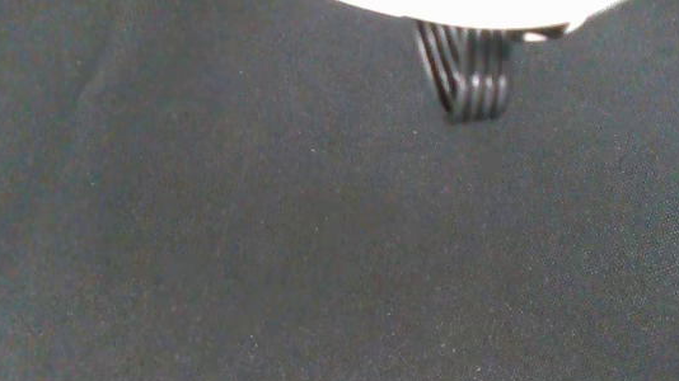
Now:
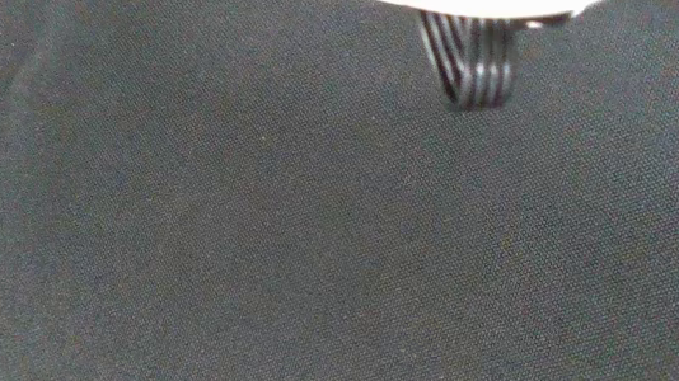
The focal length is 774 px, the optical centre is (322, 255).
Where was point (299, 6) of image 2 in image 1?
[346, 31]
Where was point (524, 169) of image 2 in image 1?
[554, 180]
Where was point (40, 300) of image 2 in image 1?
[104, 298]
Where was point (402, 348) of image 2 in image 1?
[442, 343]
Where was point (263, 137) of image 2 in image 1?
[313, 150]
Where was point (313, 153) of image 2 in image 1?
[359, 164]
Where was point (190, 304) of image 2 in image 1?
[245, 302]
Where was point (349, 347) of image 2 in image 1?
[393, 342]
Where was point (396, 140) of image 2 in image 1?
[436, 153]
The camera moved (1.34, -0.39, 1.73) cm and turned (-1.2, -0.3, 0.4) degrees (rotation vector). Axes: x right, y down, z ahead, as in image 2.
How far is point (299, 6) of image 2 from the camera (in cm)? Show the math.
In image 1: (346, 31)
Lens distortion: small
Without the rotation = (346, 31) rotated by (1.2, 0.3, -0.4) degrees = (349, 13)
Parallax in x = 349 − 299 = 50 px
Pixels from centre = 349 − 322 = 27 px
Depth = (focal length × move right − pixels from centre × move ahead) / parallax = (774 × 1.34 − 27 × 1.73) / 50 = (1037.16 − 46.71) / 50 = 990.45 / 50 = 19.8 cm
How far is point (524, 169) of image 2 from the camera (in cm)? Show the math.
In image 1: (554, 180)
Lens distortion: small
Without the rotation = (554, 180) rotated by (1.2, 0.3, -0.4) degrees = (558, 162)
Parallax in x = 558 − 524 = 34 px
Pixels from centre = 558 − 322 = 236 px
Depth = (focal length × move right − pixels from centre × move ahead) / parallax = (774 × 1.34 − 236 × 1.73) / 34 = (1037.16 − 408.28) / 34 = 628.88 / 34 = 18.5 cm
